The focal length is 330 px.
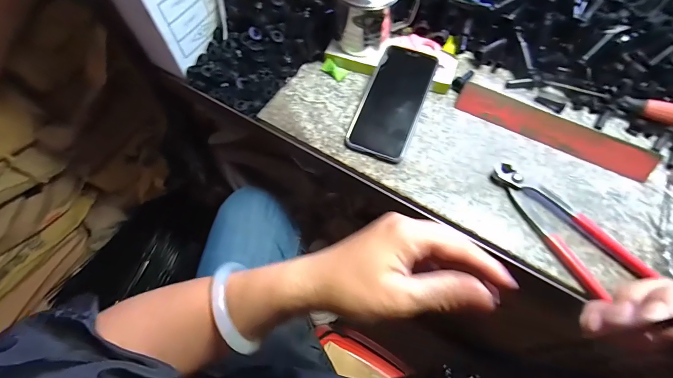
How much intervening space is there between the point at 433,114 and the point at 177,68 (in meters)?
0.37

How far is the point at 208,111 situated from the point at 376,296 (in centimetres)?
67.3

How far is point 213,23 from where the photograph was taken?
48.7 centimetres

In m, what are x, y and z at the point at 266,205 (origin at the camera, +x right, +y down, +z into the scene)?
(-0.108, 0.026, 0.516)

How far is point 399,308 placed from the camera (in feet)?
0.66

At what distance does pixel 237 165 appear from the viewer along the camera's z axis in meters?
0.83

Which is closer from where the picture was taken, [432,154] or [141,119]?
[432,154]

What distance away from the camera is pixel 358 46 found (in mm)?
463

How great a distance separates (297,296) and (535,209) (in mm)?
295

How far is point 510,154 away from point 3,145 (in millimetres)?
1042

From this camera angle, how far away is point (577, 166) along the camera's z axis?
0.40m

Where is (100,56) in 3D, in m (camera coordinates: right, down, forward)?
(-0.577, -0.326, 0.817)

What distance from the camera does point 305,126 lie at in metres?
0.44

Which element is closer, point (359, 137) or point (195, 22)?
point (359, 137)

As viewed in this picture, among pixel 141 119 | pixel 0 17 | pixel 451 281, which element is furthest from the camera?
pixel 141 119

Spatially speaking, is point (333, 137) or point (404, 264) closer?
point (404, 264)

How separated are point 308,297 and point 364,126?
25.4 cm

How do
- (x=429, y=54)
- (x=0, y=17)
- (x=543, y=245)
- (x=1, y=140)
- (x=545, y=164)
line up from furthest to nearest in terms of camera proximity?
(x=1, y=140), (x=0, y=17), (x=429, y=54), (x=545, y=164), (x=543, y=245)

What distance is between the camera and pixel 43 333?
238 millimetres

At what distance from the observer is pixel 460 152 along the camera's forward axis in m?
0.41

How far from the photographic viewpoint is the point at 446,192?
388mm

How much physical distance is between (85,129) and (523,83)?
1.03 meters

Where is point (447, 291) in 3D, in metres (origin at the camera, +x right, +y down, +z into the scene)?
(0.067, 0.062, 0.201)
